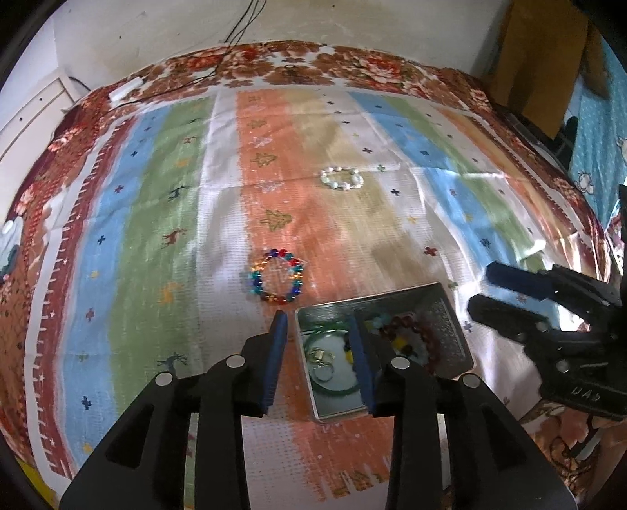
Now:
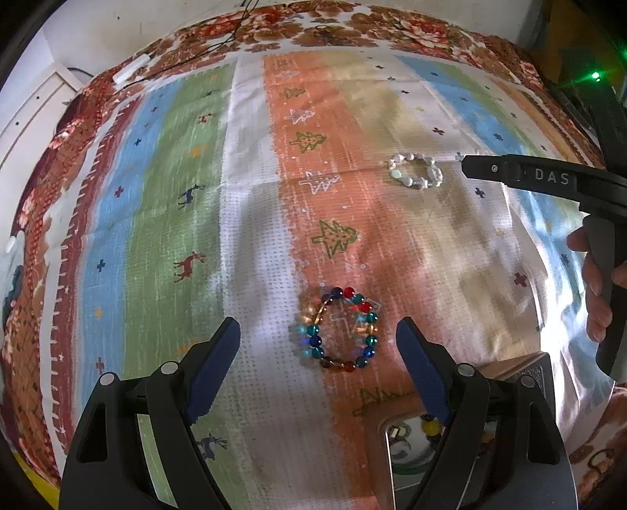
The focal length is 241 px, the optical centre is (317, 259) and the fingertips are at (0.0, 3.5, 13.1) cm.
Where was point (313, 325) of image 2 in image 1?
[257, 271]
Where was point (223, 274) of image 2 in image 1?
[198, 241]
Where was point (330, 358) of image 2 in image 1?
[267, 294]
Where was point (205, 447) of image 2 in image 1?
[169, 365]
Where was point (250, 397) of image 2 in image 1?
[209, 319]
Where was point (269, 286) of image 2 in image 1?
[228, 248]
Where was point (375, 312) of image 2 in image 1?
[302, 266]
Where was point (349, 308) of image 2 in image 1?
[283, 264]
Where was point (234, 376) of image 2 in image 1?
[198, 304]
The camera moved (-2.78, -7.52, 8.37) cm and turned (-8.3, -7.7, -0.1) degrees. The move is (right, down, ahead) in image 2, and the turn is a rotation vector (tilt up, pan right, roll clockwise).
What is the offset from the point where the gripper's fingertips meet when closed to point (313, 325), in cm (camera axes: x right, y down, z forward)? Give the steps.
Same point in image 1: (257, 271)
Lens distortion: small
Corrected for the turn = (257, 271) rotated by (8.3, 7.7, 0.1) degrees = (290, 236)
Parallax in y = 236 − 325 = -89 px
Pixels from centre = 236 − 259 = -23 px
Depth = (focal length × move down − pixels from centre × move ahead) / parallax = (241 × (-7.52) − (-23) × 8.37) / (-89) = (-1812.32 − (-192.51)) / (-89) = -1619.81 / (-89) = 18.2 cm
Right of the camera = (x − centre x) × depth / focal length = (313 − 317) × 18.2 / 241 = -0.3 cm
Down from the camera = (y − centre y) × depth / focal length = (325 − 259) × 18.2 / 241 = 5.0 cm
From the fingertips = (right, down, depth) − fingertips = (-0.3, 5.0, 18.2) − (0.0, 3.5, 13.1) = (-0.3, 1.5, 5.1) cm
Would closing now pinch that exact spot? no
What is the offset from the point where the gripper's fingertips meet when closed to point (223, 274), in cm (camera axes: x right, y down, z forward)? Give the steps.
Same point in image 1: (198, 241)
Lens distortion: small
Corrected for the turn = (198, 241) rotated by (8.3, 7.7, 0.1) degrees = (234, 207)
Parallax in y = 207 − 274 = -67 px
Pixels from centre = 207 − 259 = -52 px
Depth = (focal length × move down − pixels from centre × move ahead) / parallax = (241 × (-7.52) − (-52) × 8.37) / (-67) = (-1812.32 − (-435.24)) / (-67) = -1377.08 / (-67) = 20.6 cm
Right of the camera ≈ -8.5 cm
Down from the camera ≈ 1.4 cm
From the fingertips = (right, down, depth) − fingertips = (-8.5, 1.4, 20.6) − (0.0, 3.5, 13.1) = (-8.5, -2.1, 7.5) cm
Would closing now pinch that exact spot? no
